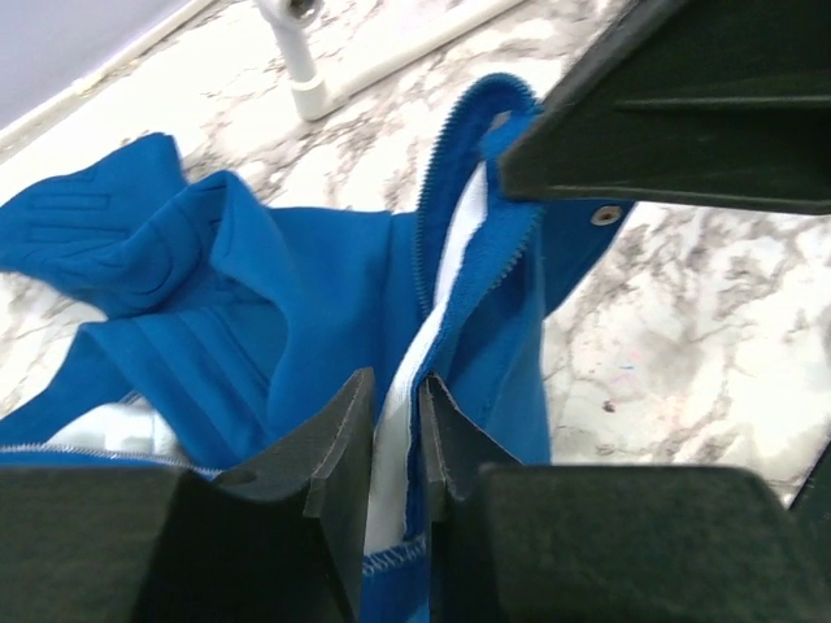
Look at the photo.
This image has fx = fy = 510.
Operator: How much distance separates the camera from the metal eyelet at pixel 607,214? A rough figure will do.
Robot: 17 centimeters.
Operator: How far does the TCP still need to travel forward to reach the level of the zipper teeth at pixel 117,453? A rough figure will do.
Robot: 5 centimeters.
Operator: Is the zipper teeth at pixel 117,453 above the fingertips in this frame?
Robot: No.
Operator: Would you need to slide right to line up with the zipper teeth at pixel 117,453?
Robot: No.
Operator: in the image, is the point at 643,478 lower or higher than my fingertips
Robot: Lower.
